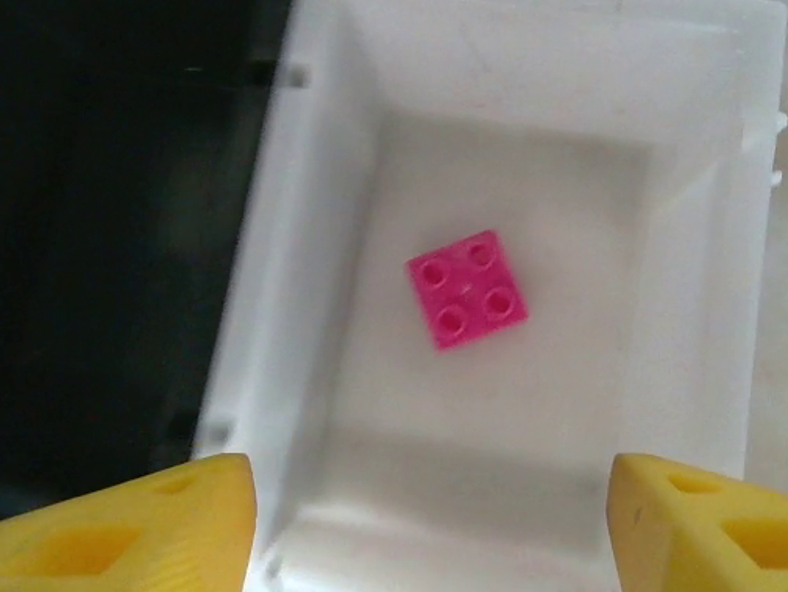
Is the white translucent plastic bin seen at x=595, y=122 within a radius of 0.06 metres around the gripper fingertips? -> No
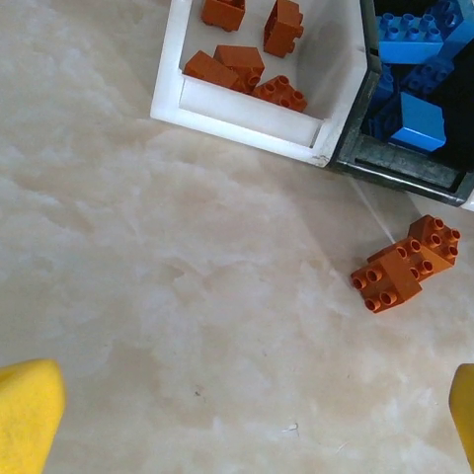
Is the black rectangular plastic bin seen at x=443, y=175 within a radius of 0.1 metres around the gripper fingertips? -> No
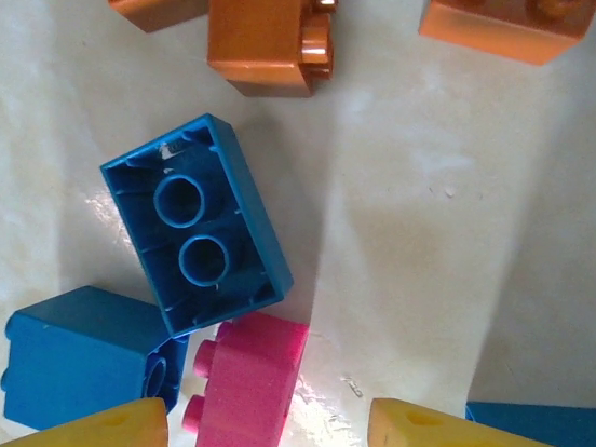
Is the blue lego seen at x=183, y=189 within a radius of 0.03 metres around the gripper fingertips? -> No
